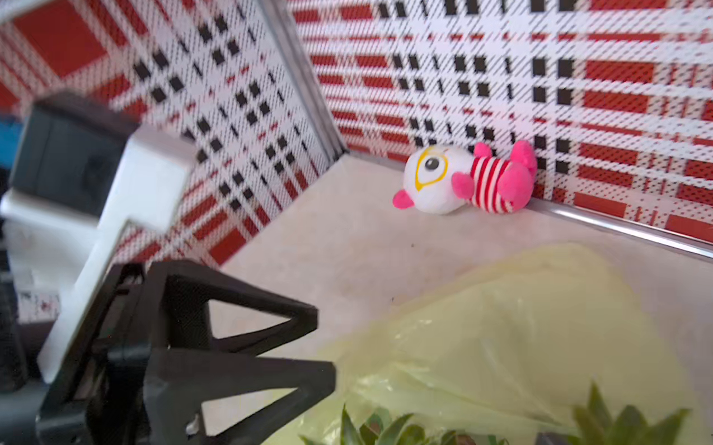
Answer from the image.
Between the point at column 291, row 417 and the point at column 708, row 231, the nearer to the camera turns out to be the point at column 291, row 417.
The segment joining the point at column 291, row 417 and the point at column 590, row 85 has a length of 0.450 meters.
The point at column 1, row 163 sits 0.138 meters from the camera.
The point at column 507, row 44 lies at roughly 0.459 meters from the camera.
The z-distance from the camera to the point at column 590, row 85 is 0.420 meters.
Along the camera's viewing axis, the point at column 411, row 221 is 0.586 meters out.
